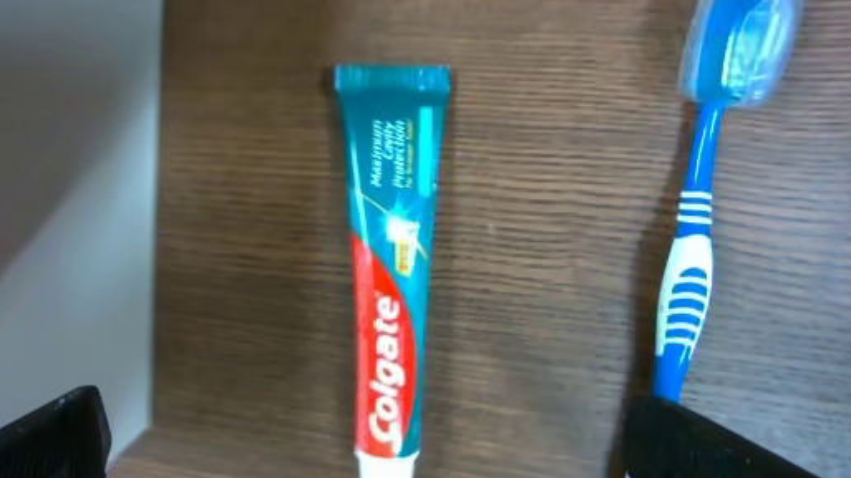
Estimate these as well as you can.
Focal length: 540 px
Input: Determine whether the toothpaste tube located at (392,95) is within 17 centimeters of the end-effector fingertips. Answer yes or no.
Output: Yes.
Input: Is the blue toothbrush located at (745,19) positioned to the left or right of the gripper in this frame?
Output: right
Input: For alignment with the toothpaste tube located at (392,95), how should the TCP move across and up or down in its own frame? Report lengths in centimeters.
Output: right 0.4, then up 3.7
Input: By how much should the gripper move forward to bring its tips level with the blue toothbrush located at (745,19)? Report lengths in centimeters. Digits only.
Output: 7.2
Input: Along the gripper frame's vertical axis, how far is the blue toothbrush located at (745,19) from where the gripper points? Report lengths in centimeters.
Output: up 6.1
